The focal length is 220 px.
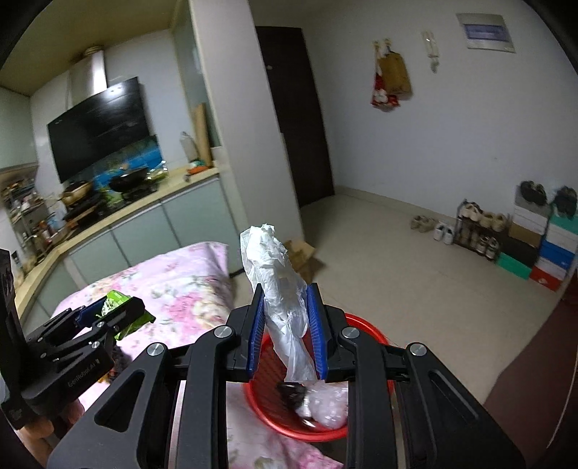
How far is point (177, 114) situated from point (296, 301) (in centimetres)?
185.4

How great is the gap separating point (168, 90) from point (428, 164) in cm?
214.4

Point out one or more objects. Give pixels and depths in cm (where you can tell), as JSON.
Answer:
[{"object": "floral bed", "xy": [188, 285], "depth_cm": 44.5}, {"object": "crumpled white bag", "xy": [278, 281], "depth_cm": 10.4}, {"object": "red basket", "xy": [365, 325]}]

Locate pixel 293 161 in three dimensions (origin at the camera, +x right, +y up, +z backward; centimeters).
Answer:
(6.3, 76.8, -216.9)

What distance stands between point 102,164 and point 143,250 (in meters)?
0.855

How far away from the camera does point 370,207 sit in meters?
2.058

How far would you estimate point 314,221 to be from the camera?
2.052m

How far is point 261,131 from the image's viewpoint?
40.30 inches

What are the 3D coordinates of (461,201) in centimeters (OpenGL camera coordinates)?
(135.6, 27.2, -132.1)

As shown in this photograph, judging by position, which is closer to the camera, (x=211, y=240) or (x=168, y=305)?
(x=168, y=305)

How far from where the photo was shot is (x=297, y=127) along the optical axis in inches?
80.81

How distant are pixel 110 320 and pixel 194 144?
1.704 metres

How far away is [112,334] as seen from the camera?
107mm

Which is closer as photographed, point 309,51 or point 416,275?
point 416,275

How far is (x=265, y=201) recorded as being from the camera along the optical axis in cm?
117.5

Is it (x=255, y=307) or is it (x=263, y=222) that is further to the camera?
(x=263, y=222)

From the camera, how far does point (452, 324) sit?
821 millimetres

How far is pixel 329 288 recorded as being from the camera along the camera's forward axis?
1281mm
